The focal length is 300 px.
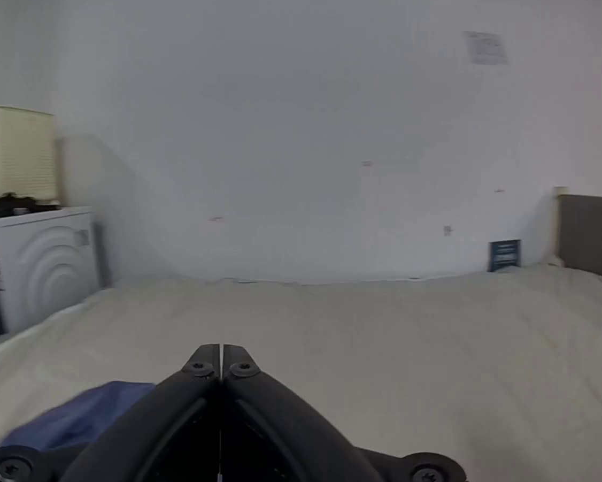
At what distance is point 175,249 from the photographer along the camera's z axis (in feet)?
4.262

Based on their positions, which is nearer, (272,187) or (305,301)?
(305,301)

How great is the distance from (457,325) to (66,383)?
93.8 centimetres

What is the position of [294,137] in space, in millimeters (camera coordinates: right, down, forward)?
(-17, -417, 1188)

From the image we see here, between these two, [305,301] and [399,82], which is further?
[399,82]

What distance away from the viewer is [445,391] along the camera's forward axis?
0.503 m

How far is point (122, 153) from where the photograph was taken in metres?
1.232

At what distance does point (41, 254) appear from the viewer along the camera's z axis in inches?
33.47

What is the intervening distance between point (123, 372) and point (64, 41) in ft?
5.968

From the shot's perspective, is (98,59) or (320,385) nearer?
(320,385)

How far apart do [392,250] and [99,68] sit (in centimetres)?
167.3

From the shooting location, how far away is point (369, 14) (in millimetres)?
1072

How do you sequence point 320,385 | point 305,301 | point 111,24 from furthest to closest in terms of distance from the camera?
point 111,24, point 305,301, point 320,385

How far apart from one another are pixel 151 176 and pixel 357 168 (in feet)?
3.000

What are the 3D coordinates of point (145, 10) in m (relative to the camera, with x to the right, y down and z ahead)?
(-0.711, -1.153, 1.074)

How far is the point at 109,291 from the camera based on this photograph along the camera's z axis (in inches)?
38.58

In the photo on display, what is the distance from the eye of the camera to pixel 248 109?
1174mm

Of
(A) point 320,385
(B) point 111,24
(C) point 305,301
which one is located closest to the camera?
(A) point 320,385

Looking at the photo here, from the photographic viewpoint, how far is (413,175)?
1.194m

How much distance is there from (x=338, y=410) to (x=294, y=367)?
0.159m

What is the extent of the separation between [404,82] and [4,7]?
8.346 ft

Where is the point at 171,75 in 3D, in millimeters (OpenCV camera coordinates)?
(-558, -753, 1149)

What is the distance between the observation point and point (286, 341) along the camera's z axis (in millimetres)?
730
